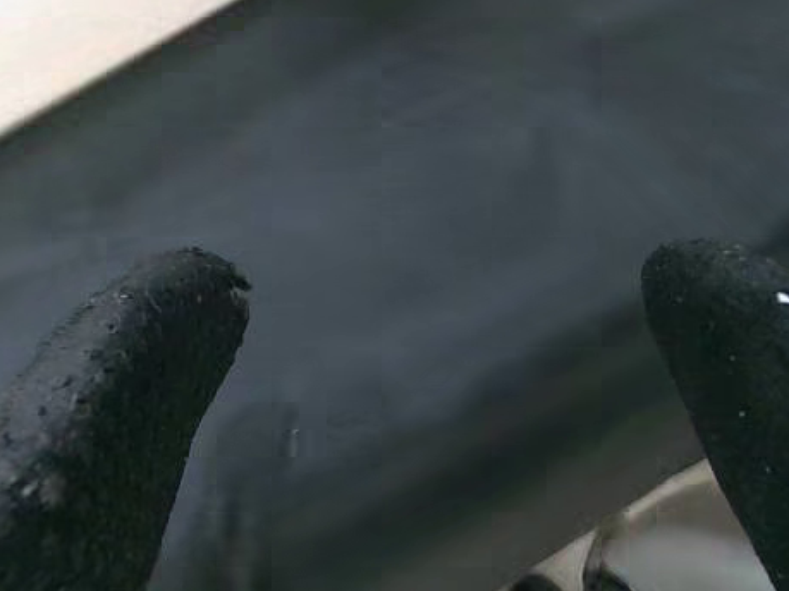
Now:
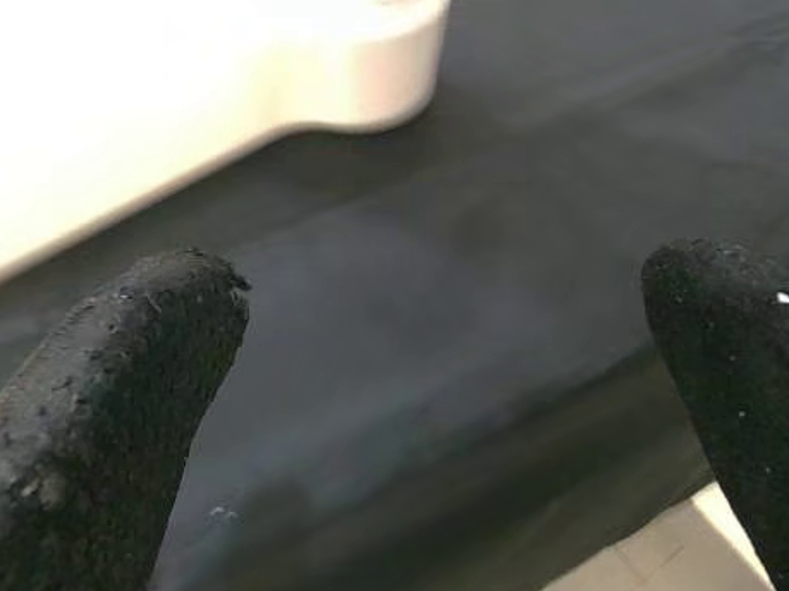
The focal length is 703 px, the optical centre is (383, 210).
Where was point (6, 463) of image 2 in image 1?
on the gripper
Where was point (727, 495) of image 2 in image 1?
on the gripper
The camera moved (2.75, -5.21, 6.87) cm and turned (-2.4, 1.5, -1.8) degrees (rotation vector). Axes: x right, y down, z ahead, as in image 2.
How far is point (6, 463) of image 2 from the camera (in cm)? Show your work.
Same point in image 1: it moves with the camera, so can't triangulate
Depth ≈ 5.7 cm
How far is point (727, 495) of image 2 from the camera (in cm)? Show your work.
Same point in image 1: it moves with the camera, so can't triangulate
Depth ≈ 8.2 cm
